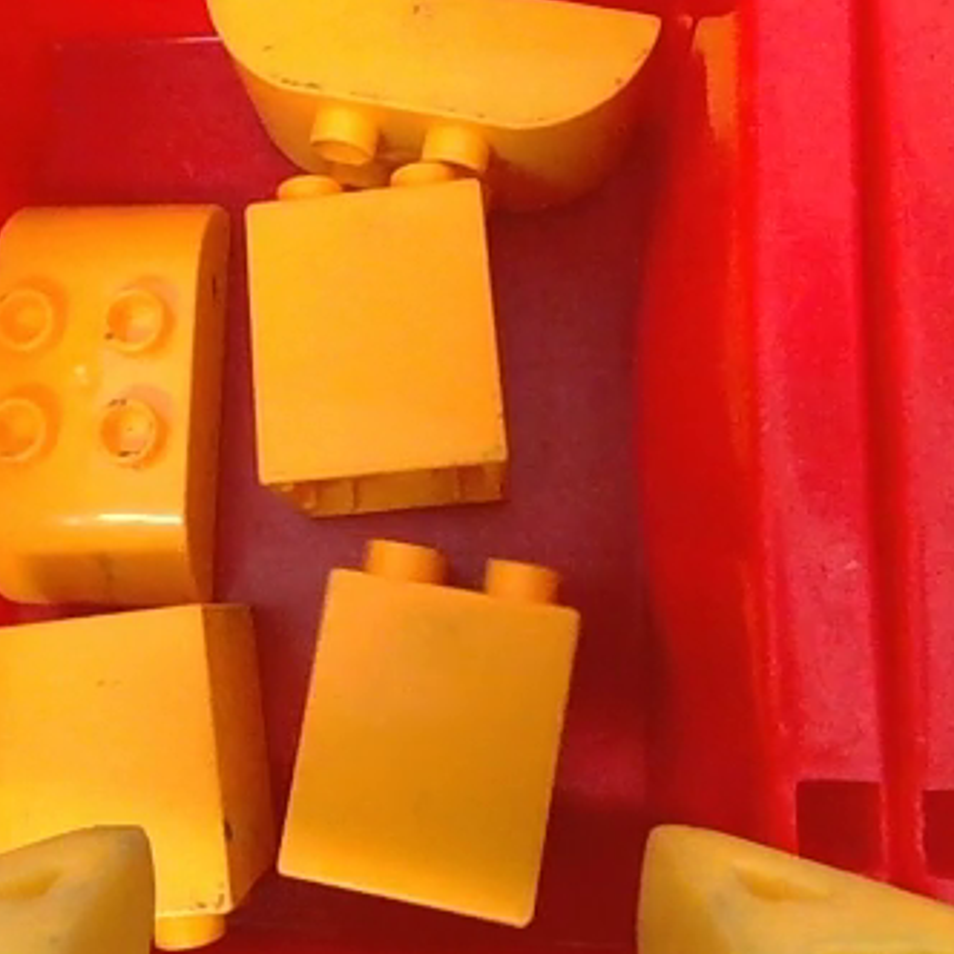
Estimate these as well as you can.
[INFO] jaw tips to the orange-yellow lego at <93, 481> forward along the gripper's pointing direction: 2.8 in
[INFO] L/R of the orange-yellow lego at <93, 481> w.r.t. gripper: Left
